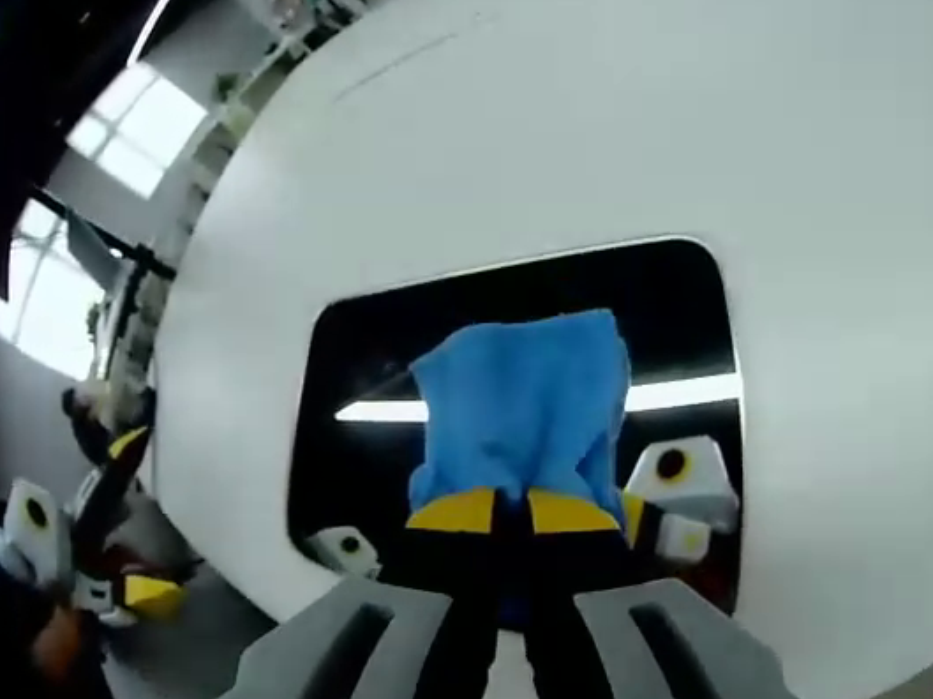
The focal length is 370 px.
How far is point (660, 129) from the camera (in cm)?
16.7
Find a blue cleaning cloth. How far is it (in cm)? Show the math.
Location: (526, 399)
Edge pixels: (516, 501), (520, 324)
Size in pixels = √((520 - 516)² + (501 - 324)²) = 177 px
Real size ≈ 5.6 cm
Distance = focal length · real size / size in pixels = 370 · 5.6 / 177 = 11.7 cm
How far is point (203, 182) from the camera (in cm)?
323.4
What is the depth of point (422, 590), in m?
0.062
